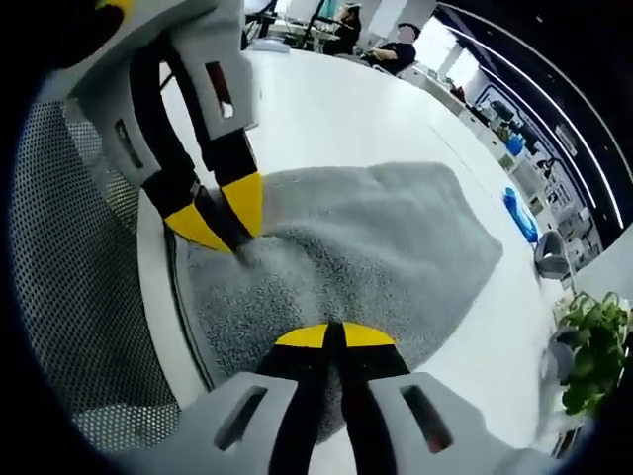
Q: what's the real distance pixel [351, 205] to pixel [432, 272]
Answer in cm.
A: around 10 centimetres
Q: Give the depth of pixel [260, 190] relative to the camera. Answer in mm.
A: around 102 millimetres
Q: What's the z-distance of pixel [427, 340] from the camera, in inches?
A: around 5 inches
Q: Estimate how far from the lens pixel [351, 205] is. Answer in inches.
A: around 7 inches
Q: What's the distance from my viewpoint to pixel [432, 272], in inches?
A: around 7 inches
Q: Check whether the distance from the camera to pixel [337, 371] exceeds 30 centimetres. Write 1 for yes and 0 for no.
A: 0
